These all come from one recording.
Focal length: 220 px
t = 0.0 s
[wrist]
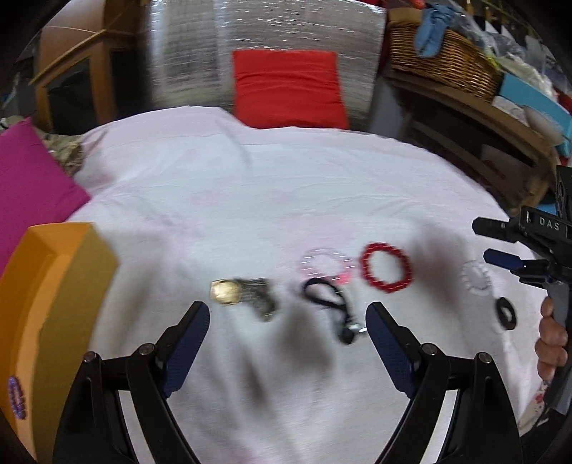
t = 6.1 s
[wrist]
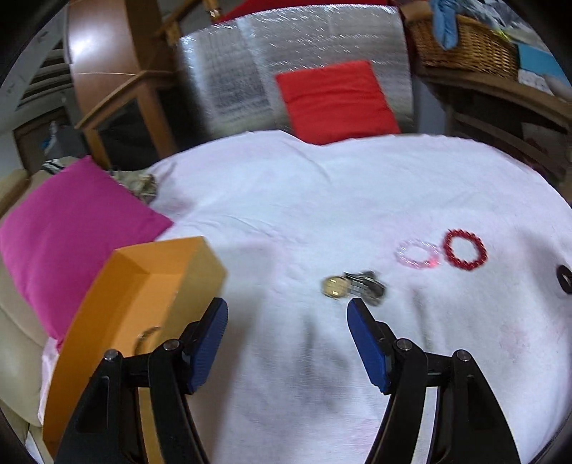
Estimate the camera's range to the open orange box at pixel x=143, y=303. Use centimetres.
26

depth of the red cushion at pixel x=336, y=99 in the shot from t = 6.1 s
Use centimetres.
65

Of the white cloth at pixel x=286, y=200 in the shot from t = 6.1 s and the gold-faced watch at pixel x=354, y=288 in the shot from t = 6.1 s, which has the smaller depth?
gold-faced watch

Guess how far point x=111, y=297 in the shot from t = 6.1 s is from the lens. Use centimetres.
25

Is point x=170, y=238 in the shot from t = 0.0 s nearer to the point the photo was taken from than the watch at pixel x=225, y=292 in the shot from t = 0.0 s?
No

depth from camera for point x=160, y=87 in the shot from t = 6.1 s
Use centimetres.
60

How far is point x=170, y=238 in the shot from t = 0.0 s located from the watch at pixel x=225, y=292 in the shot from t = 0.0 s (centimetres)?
10

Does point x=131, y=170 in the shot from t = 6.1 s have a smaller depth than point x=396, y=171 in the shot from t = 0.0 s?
No

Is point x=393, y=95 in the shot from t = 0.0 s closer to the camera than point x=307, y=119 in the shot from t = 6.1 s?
No

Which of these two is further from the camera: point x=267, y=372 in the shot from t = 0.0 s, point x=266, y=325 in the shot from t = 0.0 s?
point x=266, y=325 in the shot from t = 0.0 s

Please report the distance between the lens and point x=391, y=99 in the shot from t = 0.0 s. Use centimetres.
82

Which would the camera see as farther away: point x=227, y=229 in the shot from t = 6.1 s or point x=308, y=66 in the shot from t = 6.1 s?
point x=308, y=66 in the shot from t = 6.1 s

